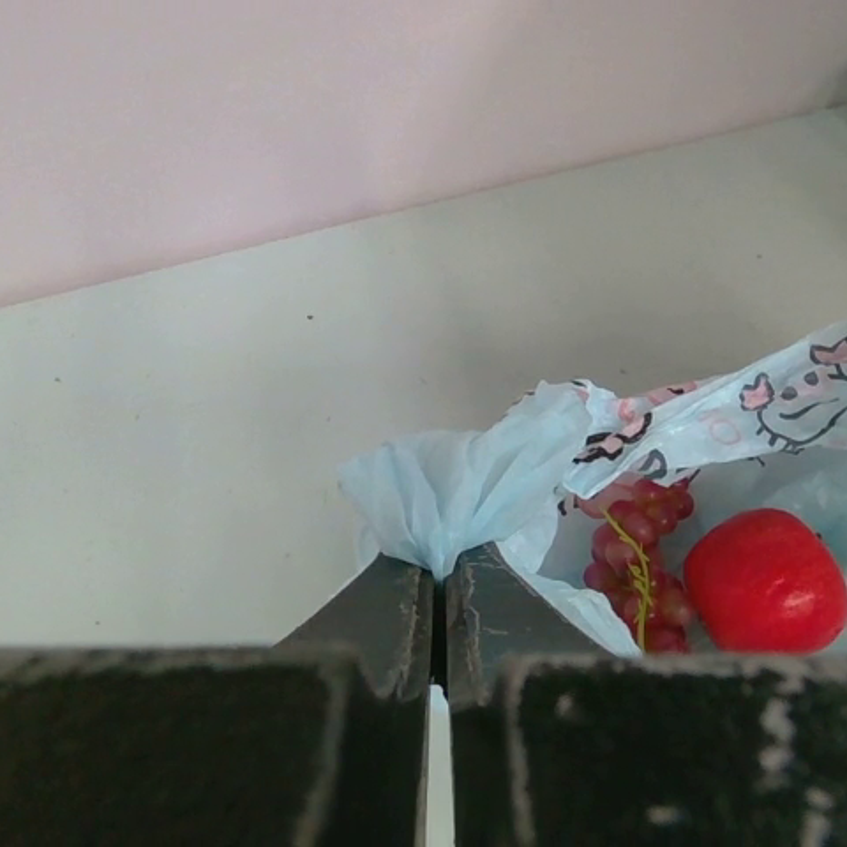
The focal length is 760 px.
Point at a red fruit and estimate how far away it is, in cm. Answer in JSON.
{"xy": [768, 590], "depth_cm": 35.9}
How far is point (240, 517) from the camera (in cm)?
50.9
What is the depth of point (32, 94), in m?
0.554
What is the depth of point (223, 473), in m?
0.533
